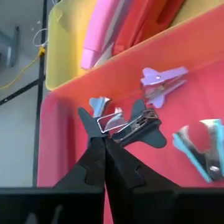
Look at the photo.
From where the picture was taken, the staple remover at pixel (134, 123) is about 5.3in away.
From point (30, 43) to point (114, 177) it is 101.9in.
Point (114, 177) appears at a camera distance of 3.0in.
